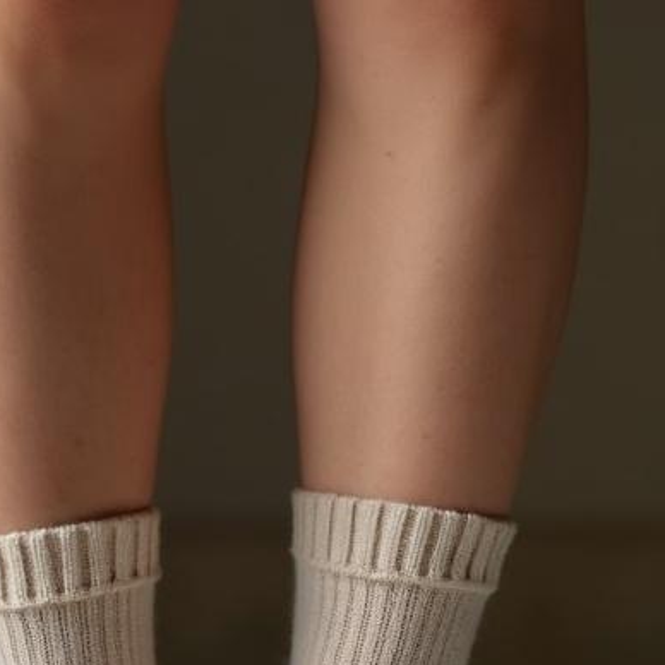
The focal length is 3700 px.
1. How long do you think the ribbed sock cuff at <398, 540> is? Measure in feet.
0.3
